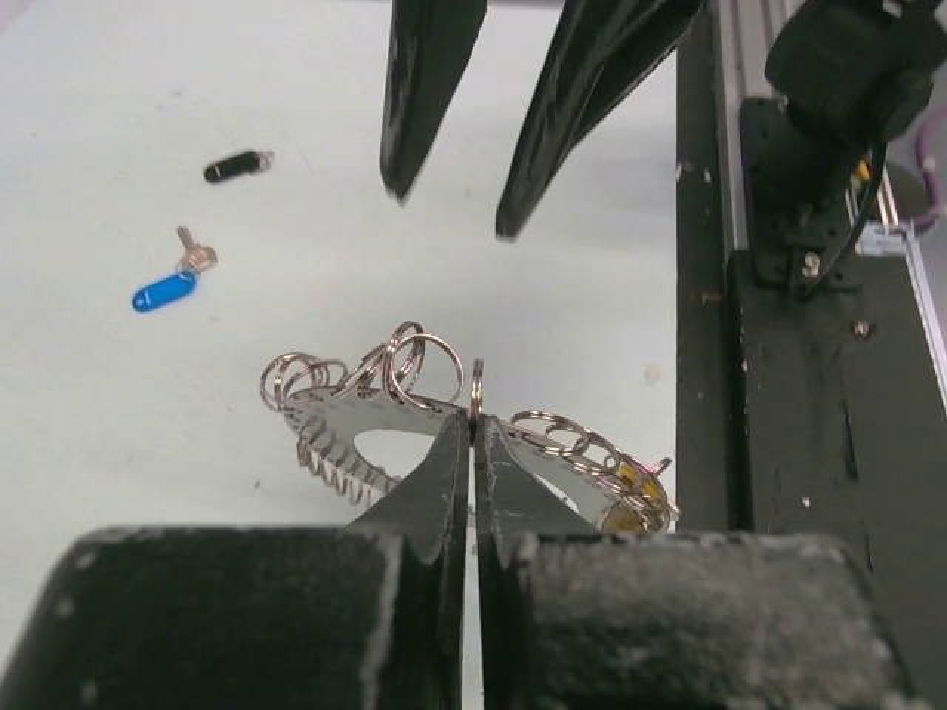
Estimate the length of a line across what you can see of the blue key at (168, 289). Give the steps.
Actual size ≈ 4.8 cm
Edge pixels: (134, 305), (197, 277)
Apparent size = √((197 - 134)² + (305 - 277)²) = 69 px
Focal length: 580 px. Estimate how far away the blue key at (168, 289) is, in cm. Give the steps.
Distance = focal length × actual size / apparent size = 580 × 4.8 / 69 = 40.3 cm
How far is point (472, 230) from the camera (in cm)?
43.9
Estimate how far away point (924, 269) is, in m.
0.402
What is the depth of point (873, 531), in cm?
31.4
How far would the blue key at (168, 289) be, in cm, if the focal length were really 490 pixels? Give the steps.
Distance = focal length × actual size / apparent size = 490 × 4.8 / 69 = 34.1 cm
